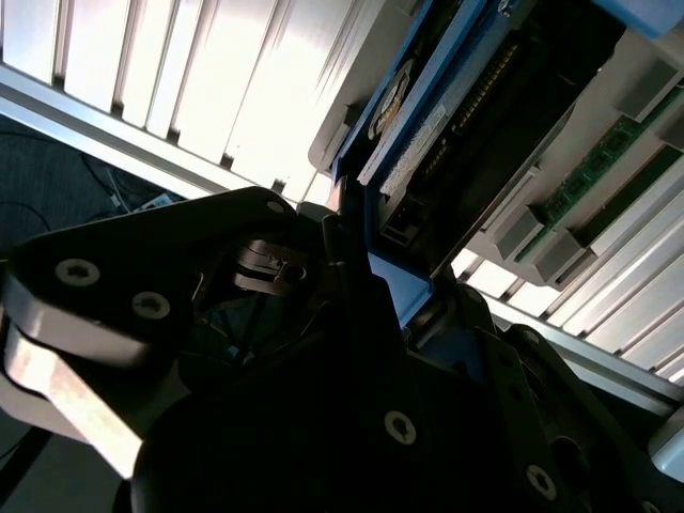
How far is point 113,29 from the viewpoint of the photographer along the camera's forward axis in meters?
0.257

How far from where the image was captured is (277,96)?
0.271 metres

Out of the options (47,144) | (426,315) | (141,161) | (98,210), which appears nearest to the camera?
(426,315)

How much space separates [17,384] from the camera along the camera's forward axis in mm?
75

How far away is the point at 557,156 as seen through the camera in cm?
26.9

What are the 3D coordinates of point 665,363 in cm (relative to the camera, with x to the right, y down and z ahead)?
(28.3, 9.5, 36.4)

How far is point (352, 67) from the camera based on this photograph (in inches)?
9.98

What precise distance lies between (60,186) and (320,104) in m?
1.293

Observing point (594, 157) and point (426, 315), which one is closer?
point (426, 315)

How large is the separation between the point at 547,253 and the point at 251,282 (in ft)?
0.857

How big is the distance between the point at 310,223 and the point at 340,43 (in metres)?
0.178

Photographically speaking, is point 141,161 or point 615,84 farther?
point 141,161

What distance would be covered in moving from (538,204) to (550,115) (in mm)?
193

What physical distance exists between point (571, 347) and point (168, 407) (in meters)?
0.379

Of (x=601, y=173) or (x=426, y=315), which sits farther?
(x=601, y=173)

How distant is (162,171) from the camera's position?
304 mm

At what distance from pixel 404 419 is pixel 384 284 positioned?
0.038 metres

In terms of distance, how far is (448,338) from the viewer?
115 mm

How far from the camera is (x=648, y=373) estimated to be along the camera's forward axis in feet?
1.217

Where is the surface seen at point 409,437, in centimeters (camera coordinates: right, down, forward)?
(1.1, 2.8, 6.4)

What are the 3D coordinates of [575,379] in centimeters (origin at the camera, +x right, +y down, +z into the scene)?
(6.1, 3.3, 11.0)

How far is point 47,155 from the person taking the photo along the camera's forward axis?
1.211 m

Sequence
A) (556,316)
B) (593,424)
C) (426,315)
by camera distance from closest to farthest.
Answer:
(593,424) → (426,315) → (556,316)
